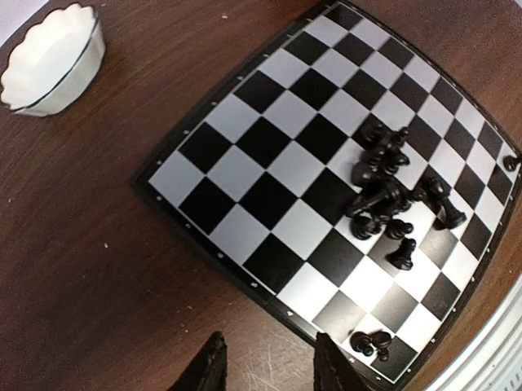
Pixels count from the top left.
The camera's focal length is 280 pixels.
forward reach from the jaw tips to the board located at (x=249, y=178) - 4.9 inches
the small glossy black pawn located at (x=400, y=258) along-axis distance ahead of gripper - 3.5 inches
jaws-to-white scalloped bowl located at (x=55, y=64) translation - left by 9.9 inches / up by 5.5 inches / forward by 8.1 inches
the board horizontal offset from tool tip - left by 0.6 inches
Up/down to aim the gripper at the board (camera frame) - up
the small glossy black pawn located at (x=400, y=258) lateral side vs the fingertips - right
